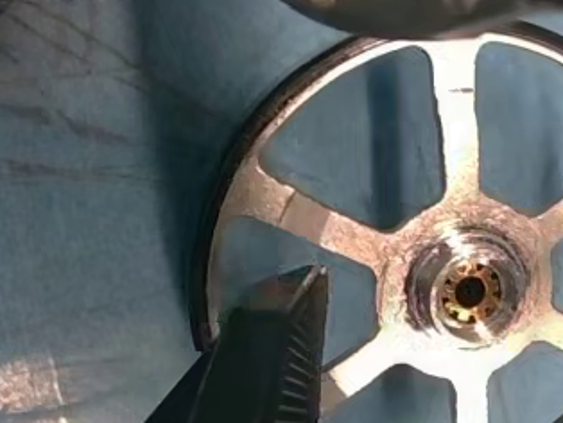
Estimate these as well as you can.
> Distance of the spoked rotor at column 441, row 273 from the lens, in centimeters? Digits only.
11.2
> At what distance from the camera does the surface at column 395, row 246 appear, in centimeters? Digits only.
11.4
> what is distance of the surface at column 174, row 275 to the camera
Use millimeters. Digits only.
121
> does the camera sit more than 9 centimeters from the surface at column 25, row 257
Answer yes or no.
yes
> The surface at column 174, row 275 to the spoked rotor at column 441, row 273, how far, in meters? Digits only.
0.044
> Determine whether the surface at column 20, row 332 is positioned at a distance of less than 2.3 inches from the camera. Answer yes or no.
no
